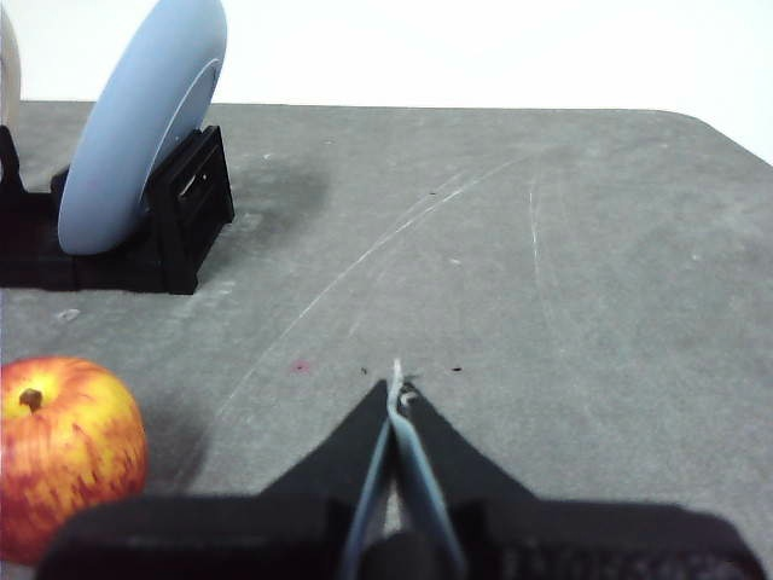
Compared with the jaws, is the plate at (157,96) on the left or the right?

That's left.

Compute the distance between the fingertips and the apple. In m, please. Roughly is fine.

About 0.13 metres from the apple.

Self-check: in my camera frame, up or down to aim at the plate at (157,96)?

Shift up, then it points at the plate at (157,96).

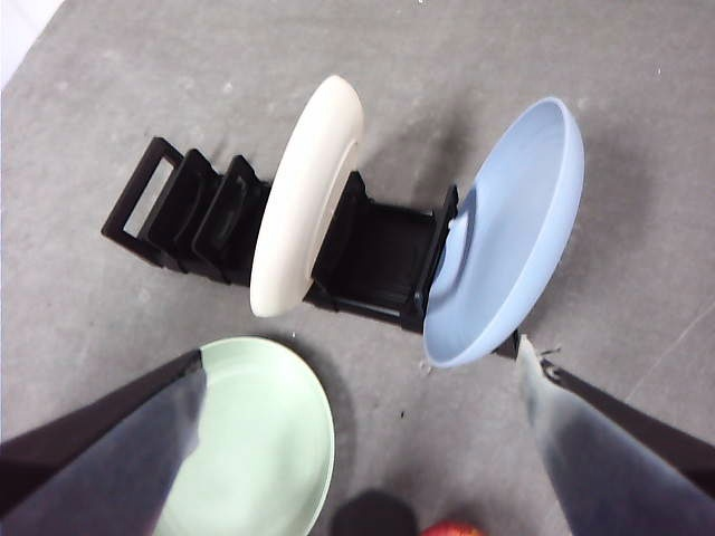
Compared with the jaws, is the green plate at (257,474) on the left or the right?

That's left.

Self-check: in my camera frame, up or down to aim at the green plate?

Shift down, then it points at the green plate.

